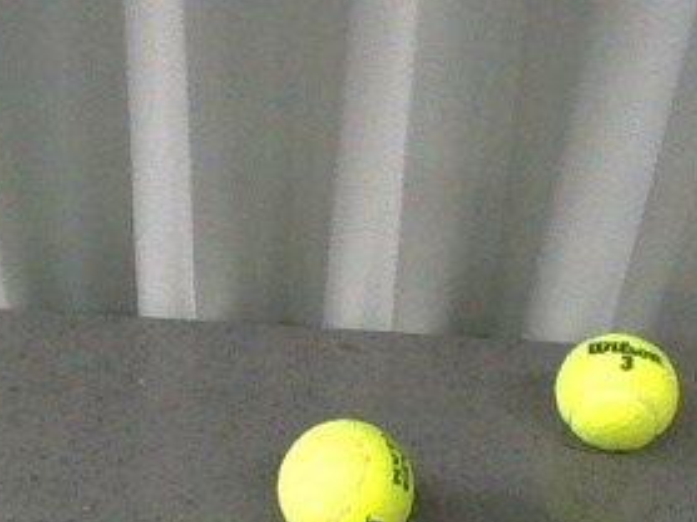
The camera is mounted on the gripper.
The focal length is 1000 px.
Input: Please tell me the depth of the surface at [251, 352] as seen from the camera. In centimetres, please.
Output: approximately 67.5 cm
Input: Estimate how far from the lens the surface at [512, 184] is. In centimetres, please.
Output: approximately 68.4 cm
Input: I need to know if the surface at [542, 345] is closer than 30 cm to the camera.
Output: no
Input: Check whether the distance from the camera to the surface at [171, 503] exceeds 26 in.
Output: no
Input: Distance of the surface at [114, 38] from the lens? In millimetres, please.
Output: approximately 627 mm
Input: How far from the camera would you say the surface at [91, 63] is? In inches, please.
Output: approximately 25.2 in
